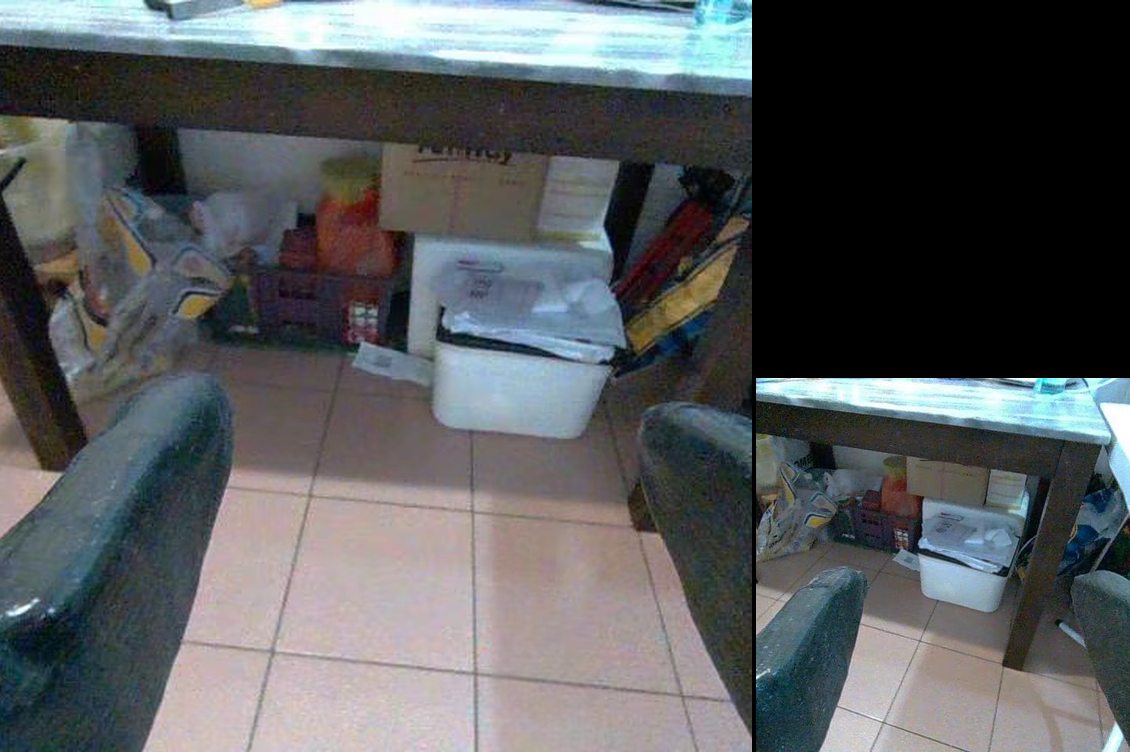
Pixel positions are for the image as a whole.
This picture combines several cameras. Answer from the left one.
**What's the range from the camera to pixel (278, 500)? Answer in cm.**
approx. 107.1 cm

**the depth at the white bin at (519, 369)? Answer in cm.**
approx. 108.4 cm

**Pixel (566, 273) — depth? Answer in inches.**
approx. 45.4 in

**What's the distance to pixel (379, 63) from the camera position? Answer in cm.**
approx. 61.8 cm

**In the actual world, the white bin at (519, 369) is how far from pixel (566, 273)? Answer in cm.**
approx. 21.4 cm

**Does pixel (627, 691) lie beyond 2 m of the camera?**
no

